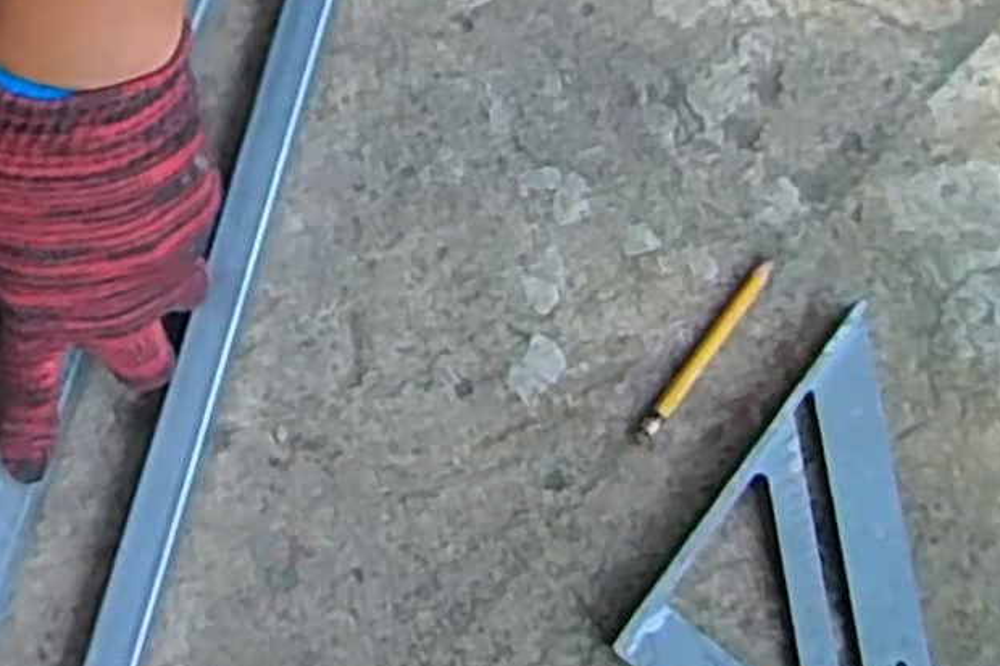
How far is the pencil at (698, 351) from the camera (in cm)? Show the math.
Edges: (770, 260), (639, 441)
Actual size across the line of sight ≈ 9.6 cm
Size in the image = √((770 − 639)² + (441 − 260)²) = 223 px
Focal length ≈ 1170 px
Distance = focal length × actual size / size in the image = 1170 × 9.6 / 223 = 50.4 cm
